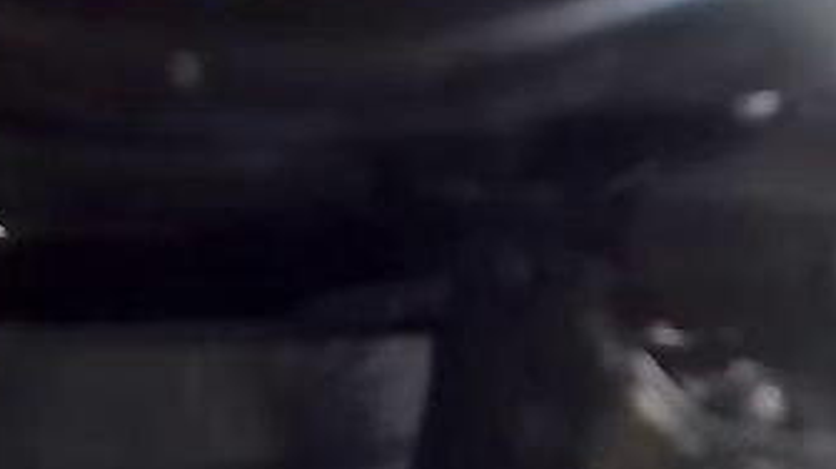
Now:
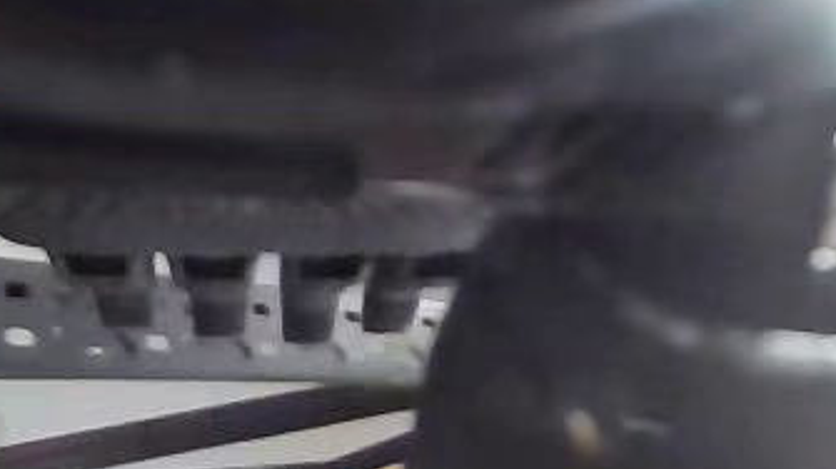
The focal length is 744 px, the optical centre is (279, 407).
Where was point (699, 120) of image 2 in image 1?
on the gripper
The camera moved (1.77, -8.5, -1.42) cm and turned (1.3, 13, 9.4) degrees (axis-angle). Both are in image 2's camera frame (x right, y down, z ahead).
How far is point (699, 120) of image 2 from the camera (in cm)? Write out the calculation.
Same point in image 1: it moves with the camera, so can't triangulate
Depth ≈ 4.6 cm
